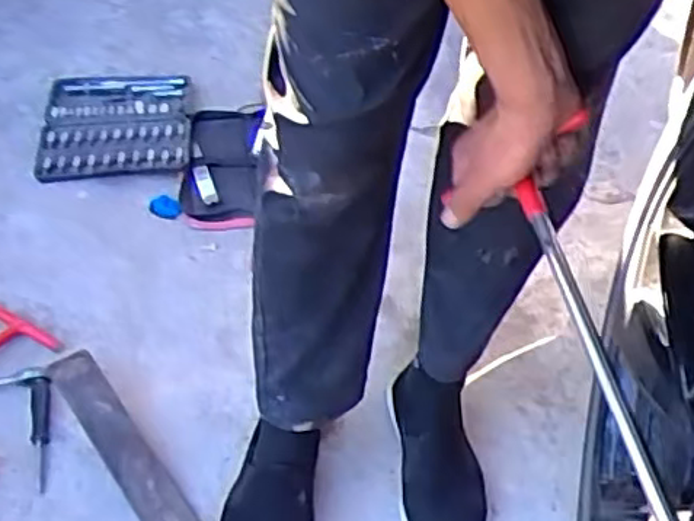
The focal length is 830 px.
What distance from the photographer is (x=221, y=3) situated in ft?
5.604

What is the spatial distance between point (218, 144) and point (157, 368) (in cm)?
45.0

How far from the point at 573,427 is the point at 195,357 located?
47.0 cm

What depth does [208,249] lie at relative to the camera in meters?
1.183

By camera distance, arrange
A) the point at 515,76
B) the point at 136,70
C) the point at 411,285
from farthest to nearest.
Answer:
the point at 136,70 > the point at 411,285 > the point at 515,76

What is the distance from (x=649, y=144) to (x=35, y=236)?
98.3cm

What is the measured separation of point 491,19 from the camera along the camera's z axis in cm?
54.6

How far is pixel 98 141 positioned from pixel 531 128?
918 millimetres

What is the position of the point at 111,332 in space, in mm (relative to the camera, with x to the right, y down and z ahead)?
(-302, 92, 1076)

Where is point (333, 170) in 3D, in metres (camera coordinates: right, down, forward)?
(-0.010, -0.069, 0.642)

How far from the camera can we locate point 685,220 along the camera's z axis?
0.736 m

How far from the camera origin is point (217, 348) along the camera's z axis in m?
1.052

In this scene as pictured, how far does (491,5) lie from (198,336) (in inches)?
25.59

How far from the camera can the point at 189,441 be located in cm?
95.1

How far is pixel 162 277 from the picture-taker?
1.153m

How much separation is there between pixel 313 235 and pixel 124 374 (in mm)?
417

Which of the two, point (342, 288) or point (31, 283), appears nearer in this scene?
point (342, 288)

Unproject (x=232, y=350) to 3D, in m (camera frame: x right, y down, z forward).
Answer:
(-0.145, 0.113, 1.055)

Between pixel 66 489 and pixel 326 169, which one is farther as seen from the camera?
pixel 66 489

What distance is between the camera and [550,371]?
1065 mm

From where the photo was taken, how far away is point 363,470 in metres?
0.949

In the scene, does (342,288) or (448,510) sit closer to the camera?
(342,288)

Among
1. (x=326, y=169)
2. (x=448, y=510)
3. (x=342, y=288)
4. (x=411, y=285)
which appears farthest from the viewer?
(x=411, y=285)
